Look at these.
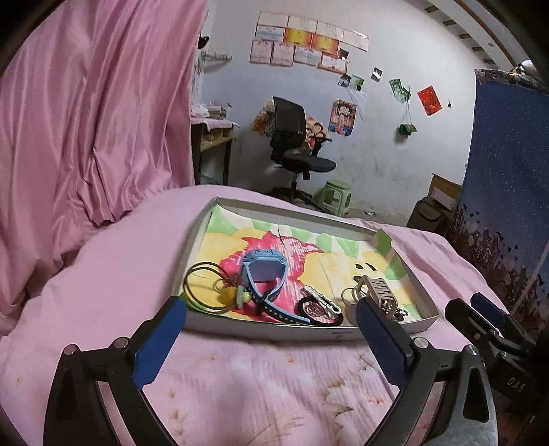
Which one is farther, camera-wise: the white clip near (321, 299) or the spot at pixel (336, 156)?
the spot at pixel (336, 156)
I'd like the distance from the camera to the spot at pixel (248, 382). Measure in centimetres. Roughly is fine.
14 centimetres
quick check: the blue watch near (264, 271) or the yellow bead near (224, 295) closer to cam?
the yellow bead
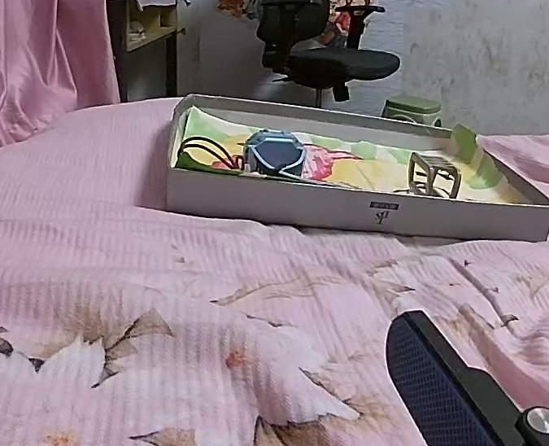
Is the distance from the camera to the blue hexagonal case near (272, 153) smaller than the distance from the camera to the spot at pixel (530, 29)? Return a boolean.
true
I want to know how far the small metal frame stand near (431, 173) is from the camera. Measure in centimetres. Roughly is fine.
50 centimetres
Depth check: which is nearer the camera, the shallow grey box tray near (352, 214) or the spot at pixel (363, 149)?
the shallow grey box tray near (352, 214)
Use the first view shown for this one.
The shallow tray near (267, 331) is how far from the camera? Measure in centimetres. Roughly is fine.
17 centimetres
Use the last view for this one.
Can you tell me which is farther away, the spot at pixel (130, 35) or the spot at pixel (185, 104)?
the spot at pixel (130, 35)
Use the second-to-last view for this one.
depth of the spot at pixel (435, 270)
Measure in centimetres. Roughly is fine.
34 centimetres
